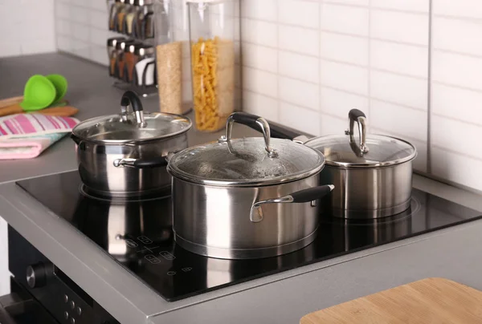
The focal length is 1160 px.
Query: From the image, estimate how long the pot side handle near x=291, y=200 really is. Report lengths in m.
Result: Roughly 0.12 m.
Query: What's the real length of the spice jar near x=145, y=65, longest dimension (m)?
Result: Approximately 0.09 m.
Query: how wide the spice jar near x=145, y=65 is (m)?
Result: I'd estimate 0.04 m.
